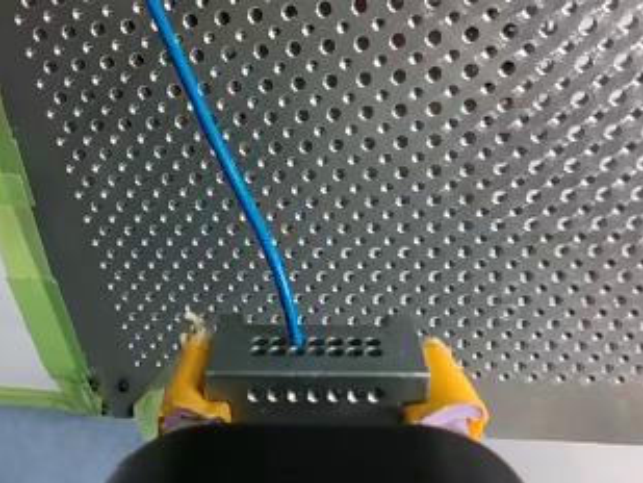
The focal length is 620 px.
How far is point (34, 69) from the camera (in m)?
0.404
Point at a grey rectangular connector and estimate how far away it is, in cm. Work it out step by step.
Position in the image: (317, 379)
Edge pixels: (207, 368), (427, 368)
Size in the image = 427 - 207 = 220 px
Physical size ≈ 4.4 cm
Distance from the camera = focal length × physical size / size in the image = 620 × 4.4 / 220 = 12.4 cm
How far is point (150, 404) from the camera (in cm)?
54.6
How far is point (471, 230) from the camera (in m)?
0.411
